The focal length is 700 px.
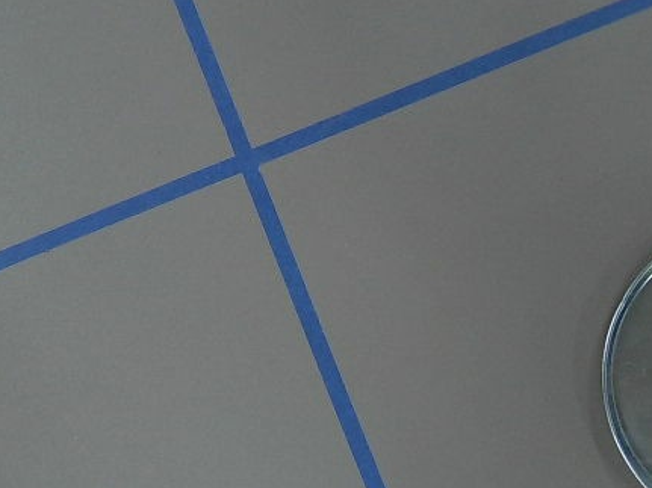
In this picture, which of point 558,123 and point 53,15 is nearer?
point 558,123

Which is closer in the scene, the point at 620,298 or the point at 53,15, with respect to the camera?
the point at 620,298

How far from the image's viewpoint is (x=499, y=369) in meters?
0.382

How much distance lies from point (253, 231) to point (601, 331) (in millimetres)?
201

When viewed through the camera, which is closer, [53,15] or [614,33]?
[614,33]

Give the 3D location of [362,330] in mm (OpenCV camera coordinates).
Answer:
(20, 48, 389)

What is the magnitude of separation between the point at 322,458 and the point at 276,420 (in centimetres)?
3.3

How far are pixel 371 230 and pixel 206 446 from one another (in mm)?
152

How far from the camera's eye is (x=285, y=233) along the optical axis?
0.395 metres

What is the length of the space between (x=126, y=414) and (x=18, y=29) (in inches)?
9.00

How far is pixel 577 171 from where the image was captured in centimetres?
38.4

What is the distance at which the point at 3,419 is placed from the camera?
1.323 feet

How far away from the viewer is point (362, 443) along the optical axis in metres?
0.387

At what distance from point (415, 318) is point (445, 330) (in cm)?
1.8

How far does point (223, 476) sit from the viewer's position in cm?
39.2

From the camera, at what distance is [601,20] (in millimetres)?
386

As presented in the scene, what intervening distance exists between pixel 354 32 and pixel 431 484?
0.256m

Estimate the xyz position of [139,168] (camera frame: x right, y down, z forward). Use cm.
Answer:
(-10.5, -4.3, 40.4)

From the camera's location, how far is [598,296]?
14.95 inches

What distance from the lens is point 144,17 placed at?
0.407 meters

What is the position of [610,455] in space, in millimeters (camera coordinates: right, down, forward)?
(156, 116, 376)
